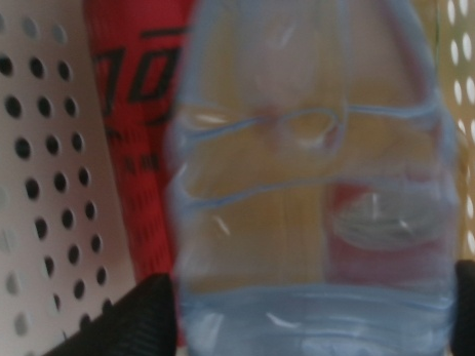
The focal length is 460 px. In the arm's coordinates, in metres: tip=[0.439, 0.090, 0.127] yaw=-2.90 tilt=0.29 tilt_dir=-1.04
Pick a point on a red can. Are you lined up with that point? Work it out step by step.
Red can: at (136, 114)
Spot straight below the gripper: (317, 300)
Gap right in the picture ≈ -0.082 m
Gap up in the picture ≈ 0.057 m
Picture right, in the arm's axes = (cos(yaw), sin(yaw)) = (cos(-2.90), sin(-2.90)) = (-0.971, -0.239)
Picture up, in the arm's axes = (-sin(yaw), cos(yaw)) = (0.239, -0.971)
Move = gap right * picture right + gap up * picture up = -0.082 * (-0.971, -0.239) + 0.057 * (0.239, -0.971) = (0.093, -0.036) m
Target = tip + move = (0.439, 0.090) + (0.093, -0.036) = (0.532, 0.054) m
Length of the move = sqrt(0.093^2 + (-0.036)^2) = 0.100 m
Lined up (within 0.02 m)? 0.100 >= 0.02, so no
